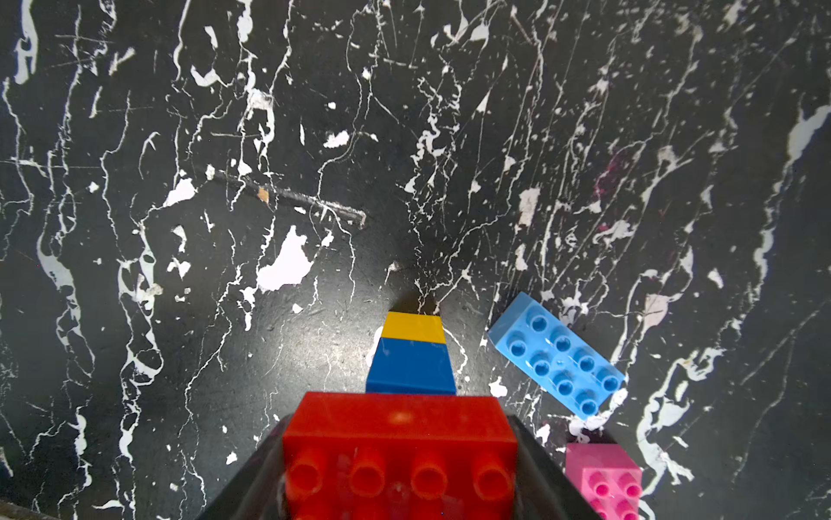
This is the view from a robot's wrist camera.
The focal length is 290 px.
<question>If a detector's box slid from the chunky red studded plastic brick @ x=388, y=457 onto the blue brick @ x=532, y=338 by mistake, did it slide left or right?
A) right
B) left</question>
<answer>A) right</answer>
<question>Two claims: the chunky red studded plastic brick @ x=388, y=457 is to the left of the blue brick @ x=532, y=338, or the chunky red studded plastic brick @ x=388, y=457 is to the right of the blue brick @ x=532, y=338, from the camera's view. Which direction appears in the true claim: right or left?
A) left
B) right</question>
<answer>A) left</answer>
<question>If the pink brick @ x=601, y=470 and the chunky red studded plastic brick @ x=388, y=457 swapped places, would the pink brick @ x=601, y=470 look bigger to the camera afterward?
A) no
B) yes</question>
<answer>B) yes</answer>
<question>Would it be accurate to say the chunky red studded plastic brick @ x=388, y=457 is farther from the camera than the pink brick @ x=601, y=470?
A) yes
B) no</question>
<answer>B) no</answer>
